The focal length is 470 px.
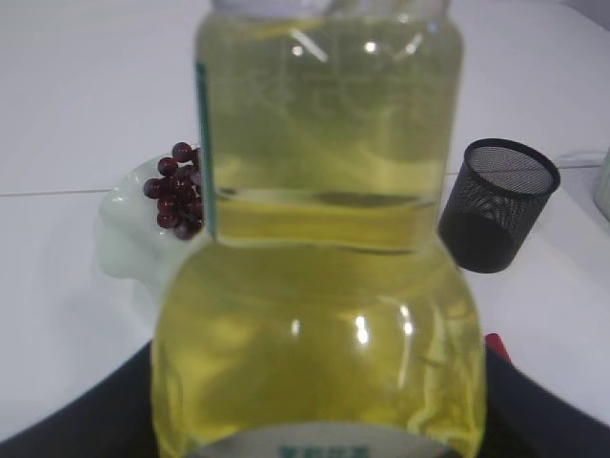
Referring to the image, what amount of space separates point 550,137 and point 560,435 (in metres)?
0.682

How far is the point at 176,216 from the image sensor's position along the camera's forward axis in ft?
1.421

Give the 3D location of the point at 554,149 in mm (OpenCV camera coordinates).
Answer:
(336, -87, 640)

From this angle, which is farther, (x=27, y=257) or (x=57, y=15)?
(x=57, y=15)

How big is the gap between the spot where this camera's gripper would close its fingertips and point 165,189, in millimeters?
334

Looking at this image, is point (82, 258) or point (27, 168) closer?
point (82, 258)

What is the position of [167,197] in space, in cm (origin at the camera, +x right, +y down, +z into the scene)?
(-12.5, -1.5, 42.3)

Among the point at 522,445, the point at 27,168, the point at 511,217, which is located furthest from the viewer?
the point at 27,168

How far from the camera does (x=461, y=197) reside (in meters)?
0.433

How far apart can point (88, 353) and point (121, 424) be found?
33.2 cm

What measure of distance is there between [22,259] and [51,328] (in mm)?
87

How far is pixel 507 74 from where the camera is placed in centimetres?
79.4

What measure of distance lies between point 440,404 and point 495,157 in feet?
1.294

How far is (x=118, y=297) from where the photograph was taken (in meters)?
0.401

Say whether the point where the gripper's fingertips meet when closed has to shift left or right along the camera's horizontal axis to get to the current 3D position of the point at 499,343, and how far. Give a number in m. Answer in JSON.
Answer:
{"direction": "right", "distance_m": 0.158}

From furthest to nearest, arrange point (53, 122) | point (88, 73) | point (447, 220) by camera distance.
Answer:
point (88, 73)
point (53, 122)
point (447, 220)

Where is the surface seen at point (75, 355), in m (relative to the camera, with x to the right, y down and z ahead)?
(-0.174, 0.107, 0.359)

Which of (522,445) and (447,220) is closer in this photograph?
(522,445)

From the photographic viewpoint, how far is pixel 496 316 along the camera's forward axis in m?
0.423

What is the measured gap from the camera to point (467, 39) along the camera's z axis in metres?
0.889

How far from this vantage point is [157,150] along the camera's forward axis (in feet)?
1.820

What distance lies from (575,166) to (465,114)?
0.530ft

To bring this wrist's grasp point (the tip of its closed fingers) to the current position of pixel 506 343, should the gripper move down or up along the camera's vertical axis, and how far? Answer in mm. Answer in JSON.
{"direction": "down", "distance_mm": 79}

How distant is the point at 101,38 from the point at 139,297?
0.525 metres

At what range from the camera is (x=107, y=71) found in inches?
26.73

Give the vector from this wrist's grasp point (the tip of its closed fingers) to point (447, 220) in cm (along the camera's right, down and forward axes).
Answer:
(13.7, -2.5, 34.2)

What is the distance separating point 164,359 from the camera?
9.1 cm
